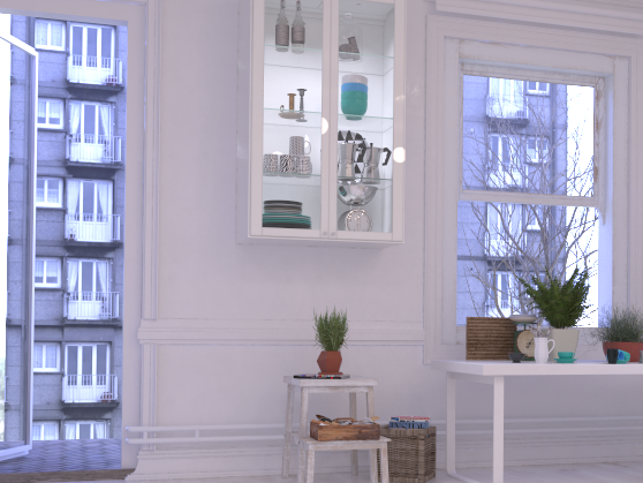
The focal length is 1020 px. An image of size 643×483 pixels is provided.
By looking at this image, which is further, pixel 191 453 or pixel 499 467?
pixel 191 453

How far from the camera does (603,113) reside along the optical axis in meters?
6.29

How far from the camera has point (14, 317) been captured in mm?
6087

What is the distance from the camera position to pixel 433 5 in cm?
594

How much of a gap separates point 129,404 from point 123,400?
0.11ft

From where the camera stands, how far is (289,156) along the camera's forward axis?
5.26 metres

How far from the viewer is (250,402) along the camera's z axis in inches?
217

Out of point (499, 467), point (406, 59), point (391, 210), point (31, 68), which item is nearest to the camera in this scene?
point (499, 467)

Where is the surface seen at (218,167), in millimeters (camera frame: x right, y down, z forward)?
(-544, -389, 5573)

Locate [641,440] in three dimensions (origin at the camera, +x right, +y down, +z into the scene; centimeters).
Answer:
(195, 121, 602)

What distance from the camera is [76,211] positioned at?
866 cm

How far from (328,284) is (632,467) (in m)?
2.03

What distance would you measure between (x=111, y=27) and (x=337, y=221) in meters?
4.33

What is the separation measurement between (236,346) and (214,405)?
332 millimetres

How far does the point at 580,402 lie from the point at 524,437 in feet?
1.35

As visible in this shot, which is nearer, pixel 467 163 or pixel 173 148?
pixel 173 148

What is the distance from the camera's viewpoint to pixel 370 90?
5386 mm

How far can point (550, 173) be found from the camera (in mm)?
6193

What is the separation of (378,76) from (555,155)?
56.3 inches

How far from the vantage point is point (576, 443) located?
19.4 ft

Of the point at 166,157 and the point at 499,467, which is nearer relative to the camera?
the point at 499,467

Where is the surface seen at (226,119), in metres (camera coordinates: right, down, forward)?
(-0.50, -0.65, 5.60)

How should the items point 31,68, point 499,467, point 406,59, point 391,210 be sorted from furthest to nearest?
point 31,68
point 406,59
point 391,210
point 499,467
